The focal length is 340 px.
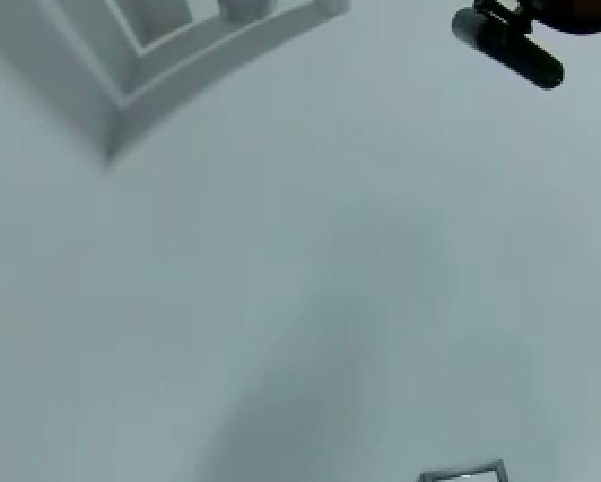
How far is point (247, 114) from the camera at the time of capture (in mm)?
800

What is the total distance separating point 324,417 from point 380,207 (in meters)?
0.408

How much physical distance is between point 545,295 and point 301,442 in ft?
1.794

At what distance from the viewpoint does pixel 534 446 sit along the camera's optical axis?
1.445ft

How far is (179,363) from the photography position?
2.004ft

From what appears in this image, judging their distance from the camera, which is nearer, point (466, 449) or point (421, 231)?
point (466, 449)

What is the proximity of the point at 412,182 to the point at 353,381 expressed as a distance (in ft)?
1.342

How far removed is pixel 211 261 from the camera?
675mm

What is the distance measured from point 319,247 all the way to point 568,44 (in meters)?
0.984

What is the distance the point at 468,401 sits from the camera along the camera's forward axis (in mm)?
499

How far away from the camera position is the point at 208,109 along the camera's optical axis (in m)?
0.824

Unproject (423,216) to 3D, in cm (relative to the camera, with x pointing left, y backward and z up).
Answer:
(-23.5, -64.6, 5.5)

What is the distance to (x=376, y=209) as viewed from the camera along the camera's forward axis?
0.665m

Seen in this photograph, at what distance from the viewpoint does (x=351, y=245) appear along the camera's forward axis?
25.34 inches

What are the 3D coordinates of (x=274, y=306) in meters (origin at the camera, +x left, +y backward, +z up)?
(0.049, -0.622, -0.116)

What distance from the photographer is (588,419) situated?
1.425 feet

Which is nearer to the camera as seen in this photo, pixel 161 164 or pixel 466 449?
pixel 466 449

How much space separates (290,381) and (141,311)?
32.2 centimetres

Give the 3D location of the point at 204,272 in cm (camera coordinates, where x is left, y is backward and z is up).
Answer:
(18.2, -66.9, -5.6)

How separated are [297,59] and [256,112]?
0.182 metres

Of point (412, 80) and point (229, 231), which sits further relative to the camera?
point (412, 80)
